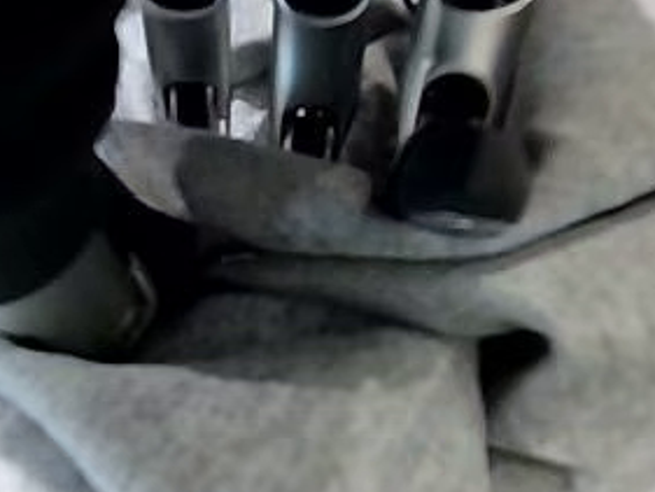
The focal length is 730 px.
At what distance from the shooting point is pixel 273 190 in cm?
10.1

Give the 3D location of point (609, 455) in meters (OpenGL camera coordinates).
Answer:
(0.044, -0.034, -0.123)

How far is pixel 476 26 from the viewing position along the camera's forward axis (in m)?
0.101

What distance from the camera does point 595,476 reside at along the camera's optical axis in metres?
0.124

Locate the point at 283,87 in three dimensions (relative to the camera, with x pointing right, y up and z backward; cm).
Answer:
(-0.8, 2.8, -13.0)

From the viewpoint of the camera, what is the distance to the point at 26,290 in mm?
84

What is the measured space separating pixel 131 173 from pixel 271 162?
0.021 m

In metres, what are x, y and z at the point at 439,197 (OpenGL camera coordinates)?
(0.014, 0.006, -0.095)

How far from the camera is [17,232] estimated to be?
0.078 metres

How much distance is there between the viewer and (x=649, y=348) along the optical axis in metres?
0.117

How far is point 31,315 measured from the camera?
87mm

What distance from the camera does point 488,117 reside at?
105mm

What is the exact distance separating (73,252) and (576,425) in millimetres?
81

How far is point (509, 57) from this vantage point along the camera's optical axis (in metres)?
0.103
